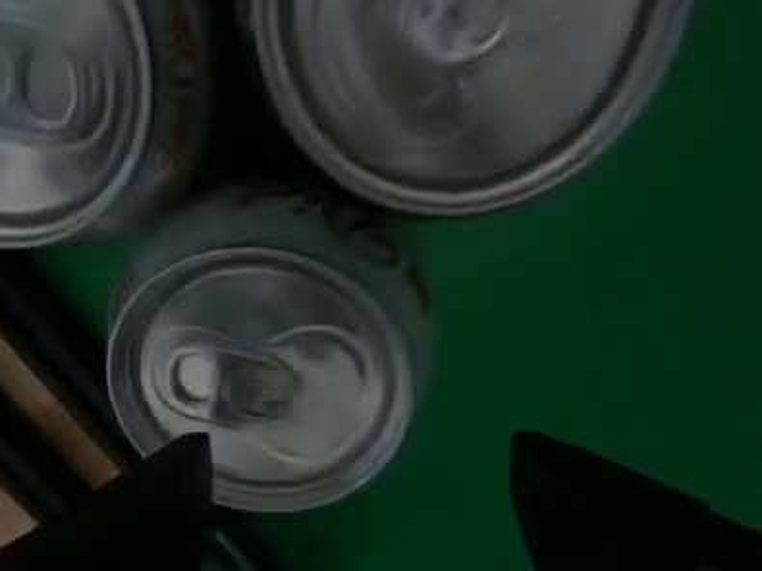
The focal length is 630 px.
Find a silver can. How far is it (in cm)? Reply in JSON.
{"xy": [269, 336], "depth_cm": 10.4}
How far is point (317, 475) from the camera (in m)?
0.117
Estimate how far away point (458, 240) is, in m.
0.223
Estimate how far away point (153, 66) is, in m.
0.090
